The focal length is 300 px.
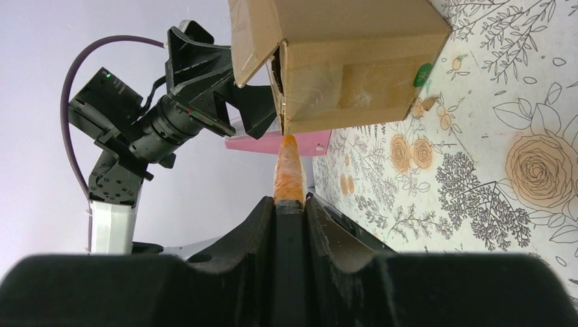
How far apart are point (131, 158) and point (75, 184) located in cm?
57.8

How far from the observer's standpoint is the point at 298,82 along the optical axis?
0.693ft

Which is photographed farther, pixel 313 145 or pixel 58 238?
pixel 58 238

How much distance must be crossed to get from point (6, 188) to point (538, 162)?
1.077m

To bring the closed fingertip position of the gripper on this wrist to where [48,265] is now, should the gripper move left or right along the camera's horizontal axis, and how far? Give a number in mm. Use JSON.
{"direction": "left", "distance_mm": 27}

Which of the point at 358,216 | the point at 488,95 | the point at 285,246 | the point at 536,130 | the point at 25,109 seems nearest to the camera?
the point at 285,246

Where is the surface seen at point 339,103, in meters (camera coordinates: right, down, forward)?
(0.038, -0.051, 0.237)

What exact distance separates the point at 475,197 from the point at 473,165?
0.023 metres

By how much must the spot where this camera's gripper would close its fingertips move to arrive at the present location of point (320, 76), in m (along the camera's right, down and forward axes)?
(0.022, -0.083, 0.062)

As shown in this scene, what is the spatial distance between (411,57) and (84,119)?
1.123 feet

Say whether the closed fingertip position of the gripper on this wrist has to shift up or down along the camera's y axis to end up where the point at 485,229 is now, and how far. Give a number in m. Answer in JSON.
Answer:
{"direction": "down", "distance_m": 0.024}

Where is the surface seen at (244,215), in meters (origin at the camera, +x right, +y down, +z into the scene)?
(-0.138, 0.142, 0.859)

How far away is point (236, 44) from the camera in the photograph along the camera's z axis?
0.745ft

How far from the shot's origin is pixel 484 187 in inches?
7.53

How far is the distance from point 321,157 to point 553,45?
1.681 feet

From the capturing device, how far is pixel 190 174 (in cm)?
82.7

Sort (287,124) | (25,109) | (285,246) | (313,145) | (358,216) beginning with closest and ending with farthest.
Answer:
1. (285,246)
2. (287,124)
3. (358,216)
4. (313,145)
5. (25,109)

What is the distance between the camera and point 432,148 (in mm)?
242

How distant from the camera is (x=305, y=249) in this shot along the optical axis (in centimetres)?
9.9

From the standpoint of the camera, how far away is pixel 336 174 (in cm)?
54.5

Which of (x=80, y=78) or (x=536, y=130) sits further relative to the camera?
(x=80, y=78)

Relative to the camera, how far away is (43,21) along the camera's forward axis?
75.2 cm

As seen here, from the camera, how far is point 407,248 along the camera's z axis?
0.308 m

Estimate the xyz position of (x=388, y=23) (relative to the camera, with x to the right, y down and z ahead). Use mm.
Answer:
(65, -97, 198)

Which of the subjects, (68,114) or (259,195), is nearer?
(68,114)

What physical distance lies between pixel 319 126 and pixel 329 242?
17.9cm

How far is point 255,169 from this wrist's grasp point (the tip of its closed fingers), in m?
0.712
